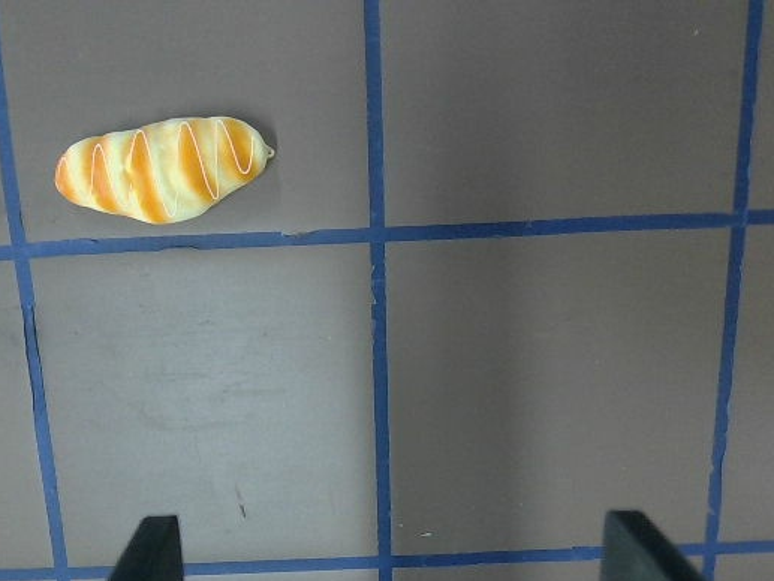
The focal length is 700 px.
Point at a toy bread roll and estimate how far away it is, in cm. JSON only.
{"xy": [162, 166], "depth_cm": 42.4}
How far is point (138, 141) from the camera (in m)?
0.426
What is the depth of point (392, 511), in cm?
51.2
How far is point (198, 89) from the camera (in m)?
0.446
